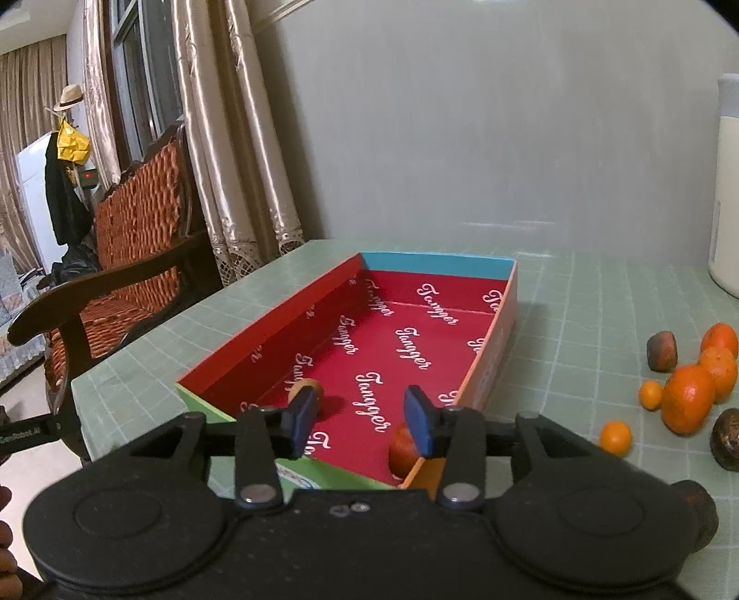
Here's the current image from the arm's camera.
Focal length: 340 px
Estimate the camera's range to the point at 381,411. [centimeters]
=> 23.2 cm
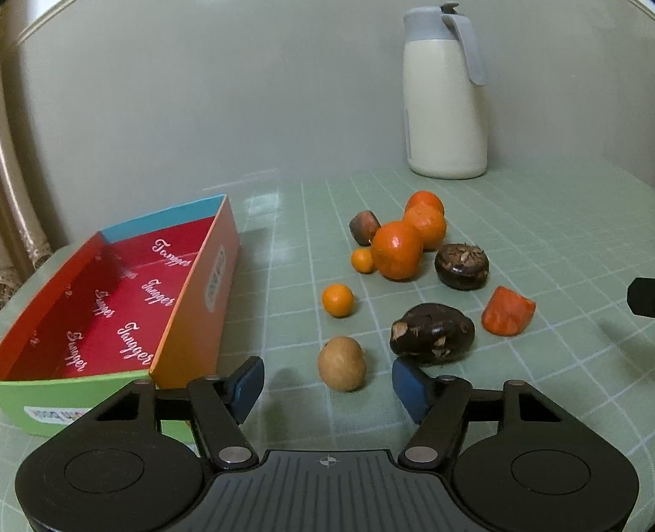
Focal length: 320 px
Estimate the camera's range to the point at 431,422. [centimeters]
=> 7.0 cm
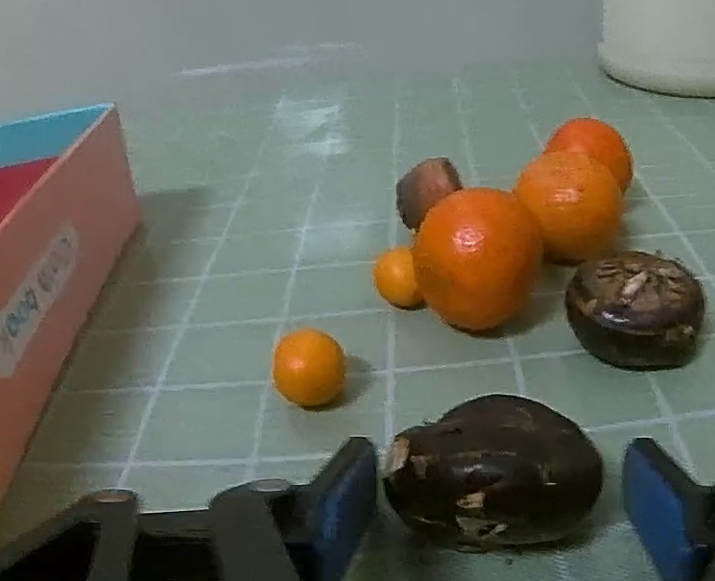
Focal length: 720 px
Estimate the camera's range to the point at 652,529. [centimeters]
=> 10.7 cm
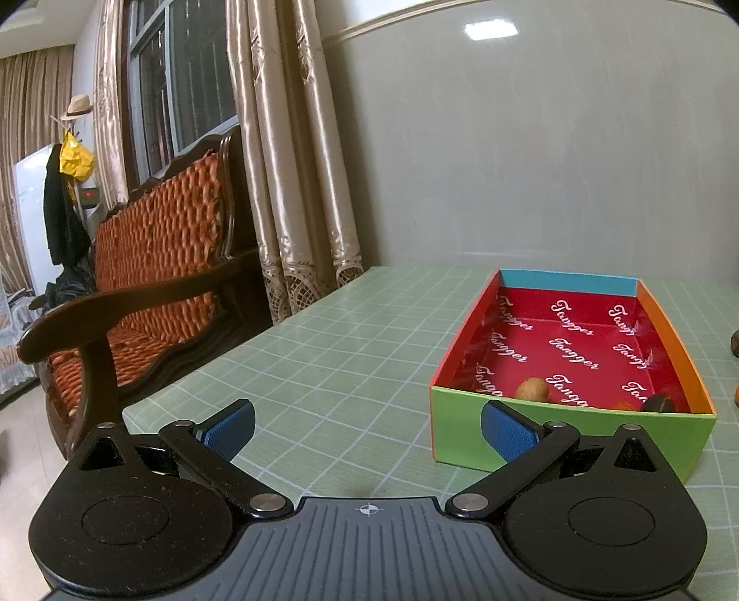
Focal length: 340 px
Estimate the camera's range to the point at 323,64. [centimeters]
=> 56.5 cm
